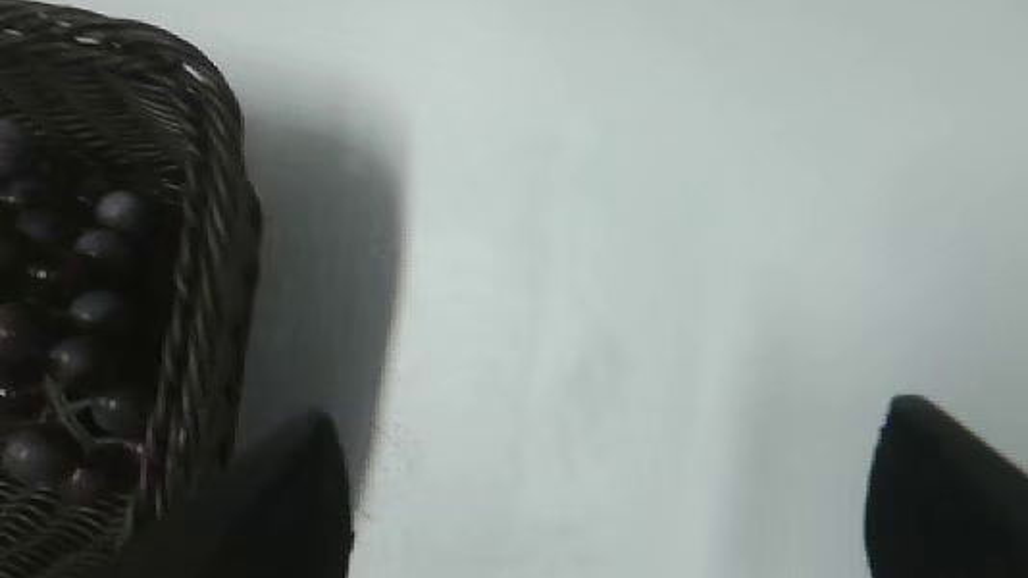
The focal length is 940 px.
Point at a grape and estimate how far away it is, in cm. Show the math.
Position in the image: (41, 455)
Endpoints: (17, 432), (63, 478)
Apparent size = √((63 − 17)² + (478 − 432)²) = 65 px
Actual size ≈ 2.2 cm
Depth = focal length × actual size ÷ apparent size = 940 × 2.2 ÷ 65 = 31.8 cm
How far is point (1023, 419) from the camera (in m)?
0.342
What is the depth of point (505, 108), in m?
0.359
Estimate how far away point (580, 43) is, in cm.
35.7
